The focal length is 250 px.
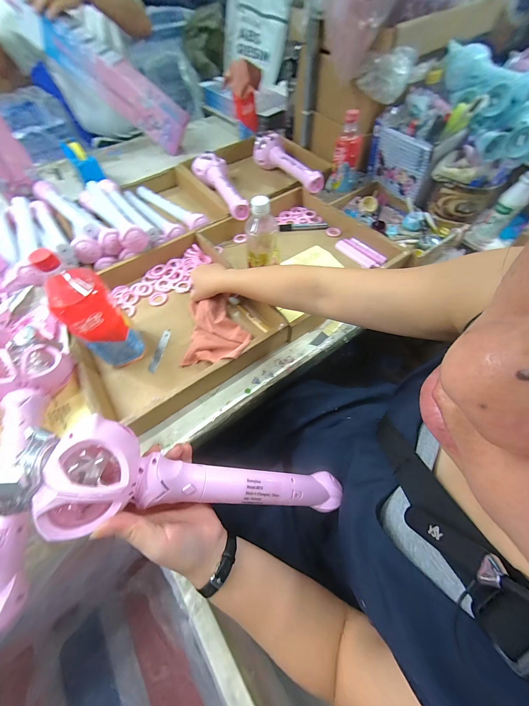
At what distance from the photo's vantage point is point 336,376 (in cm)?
103.4

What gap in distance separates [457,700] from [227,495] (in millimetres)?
205

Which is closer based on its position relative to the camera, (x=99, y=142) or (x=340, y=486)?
(x=340, y=486)

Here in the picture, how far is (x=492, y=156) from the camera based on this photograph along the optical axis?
0.544 meters

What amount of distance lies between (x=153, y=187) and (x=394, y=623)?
105.3cm

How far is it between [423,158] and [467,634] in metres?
0.808

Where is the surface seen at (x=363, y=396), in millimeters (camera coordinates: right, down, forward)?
(207, 91, 523)

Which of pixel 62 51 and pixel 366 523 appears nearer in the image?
pixel 366 523

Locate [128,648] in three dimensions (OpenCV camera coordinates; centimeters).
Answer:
(-29.6, 64.3, 54.2)

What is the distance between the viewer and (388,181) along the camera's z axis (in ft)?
2.265

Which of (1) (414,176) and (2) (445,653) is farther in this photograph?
(1) (414,176)

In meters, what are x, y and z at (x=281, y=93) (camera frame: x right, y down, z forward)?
(0.075, -1.115, 1.068)

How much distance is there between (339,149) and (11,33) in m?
1.090

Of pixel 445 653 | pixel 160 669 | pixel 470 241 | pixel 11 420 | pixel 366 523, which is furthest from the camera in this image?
pixel 470 241

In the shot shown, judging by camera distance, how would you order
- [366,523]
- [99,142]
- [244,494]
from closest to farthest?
[366,523]
[244,494]
[99,142]

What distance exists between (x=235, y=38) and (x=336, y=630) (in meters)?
2.156

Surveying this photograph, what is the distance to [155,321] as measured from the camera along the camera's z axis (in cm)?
53.1

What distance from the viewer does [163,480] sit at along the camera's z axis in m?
0.243

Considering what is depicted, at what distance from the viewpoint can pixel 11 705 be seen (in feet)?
1.669

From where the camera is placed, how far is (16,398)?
346mm

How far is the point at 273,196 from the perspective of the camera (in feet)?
2.311

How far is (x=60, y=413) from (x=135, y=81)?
1.001 m

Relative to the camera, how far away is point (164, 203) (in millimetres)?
716
